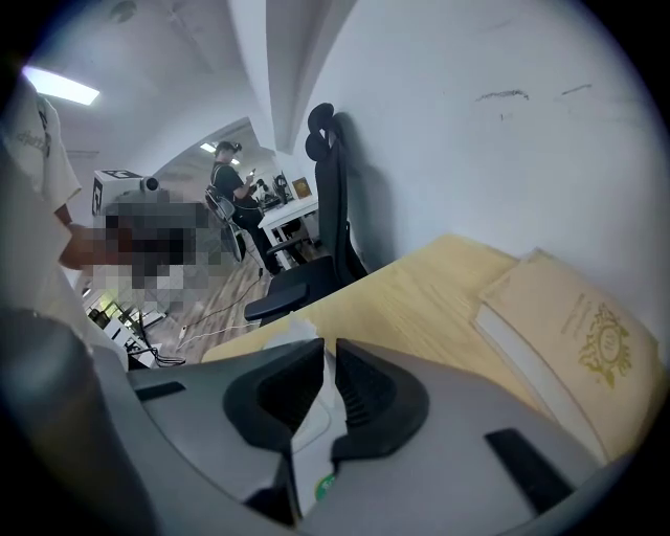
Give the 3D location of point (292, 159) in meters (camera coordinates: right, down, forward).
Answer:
(-0.579, -1.434, 1.901)

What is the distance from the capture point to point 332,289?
0.759m

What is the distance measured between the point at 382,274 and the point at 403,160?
30.0 centimetres

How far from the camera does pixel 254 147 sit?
282.3cm

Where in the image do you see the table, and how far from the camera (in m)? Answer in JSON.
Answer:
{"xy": [419, 305], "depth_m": 0.208}

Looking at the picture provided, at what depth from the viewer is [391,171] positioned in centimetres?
40.7

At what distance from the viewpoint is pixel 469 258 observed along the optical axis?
233 millimetres

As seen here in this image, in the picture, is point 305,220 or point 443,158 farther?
point 305,220

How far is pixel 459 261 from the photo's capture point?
0.239m

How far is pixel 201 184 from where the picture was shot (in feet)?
9.654

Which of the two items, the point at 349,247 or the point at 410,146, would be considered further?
the point at 349,247

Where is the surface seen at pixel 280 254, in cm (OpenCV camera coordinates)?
(-49.7, -8.5, 139.0)

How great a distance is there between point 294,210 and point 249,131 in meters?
3.174

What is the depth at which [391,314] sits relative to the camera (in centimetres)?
21.4

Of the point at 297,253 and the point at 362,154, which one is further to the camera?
the point at 297,253

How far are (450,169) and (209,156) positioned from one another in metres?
4.729

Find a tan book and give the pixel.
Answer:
(565, 326)

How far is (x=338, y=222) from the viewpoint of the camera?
495mm

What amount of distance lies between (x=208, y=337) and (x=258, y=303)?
5.674 feet
